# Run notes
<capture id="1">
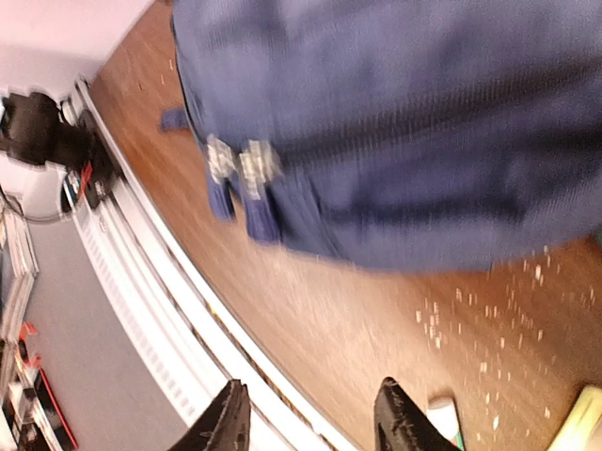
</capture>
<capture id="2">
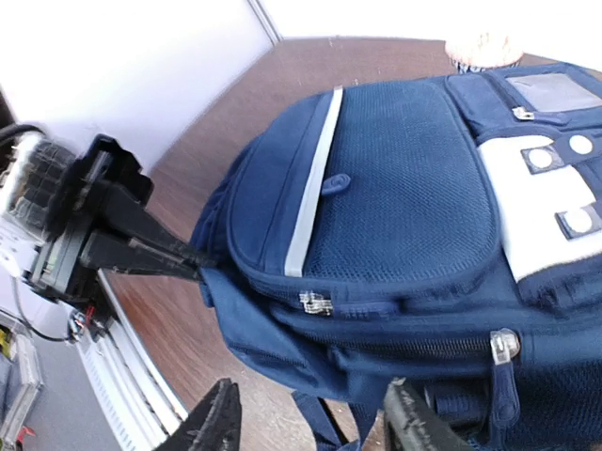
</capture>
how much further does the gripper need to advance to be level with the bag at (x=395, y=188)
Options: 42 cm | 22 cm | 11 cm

11 cm

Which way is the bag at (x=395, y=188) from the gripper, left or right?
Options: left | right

right

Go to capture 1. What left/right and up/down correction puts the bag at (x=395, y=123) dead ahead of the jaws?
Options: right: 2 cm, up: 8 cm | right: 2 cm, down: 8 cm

right: 2 cm, up: 8 cm

